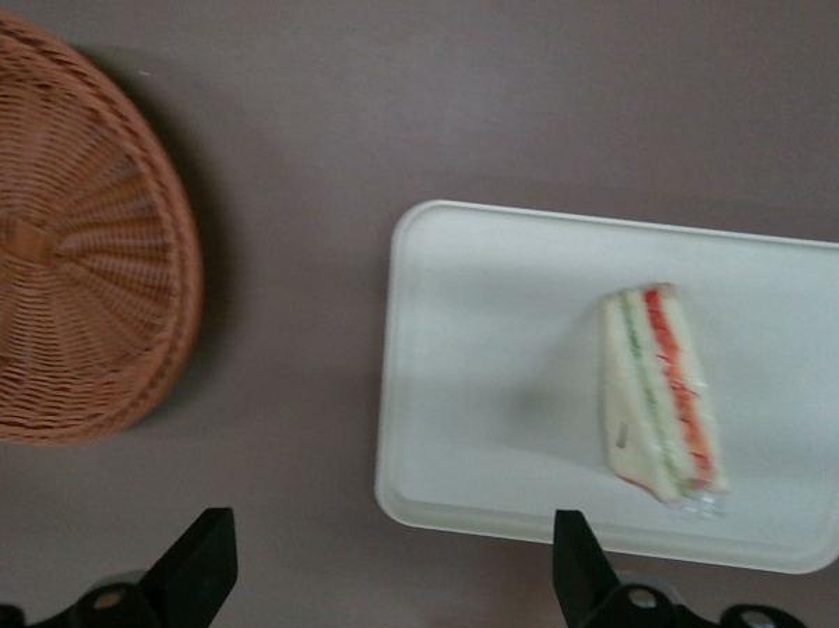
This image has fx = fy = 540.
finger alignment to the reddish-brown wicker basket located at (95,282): Left: 9.7 in, then up: 2.2 in.
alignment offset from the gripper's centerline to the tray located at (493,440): Right: 2.2 in, then down: 2.8 in.
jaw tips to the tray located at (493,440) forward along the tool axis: 10.3 in.
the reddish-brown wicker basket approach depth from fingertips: 10.1 in.
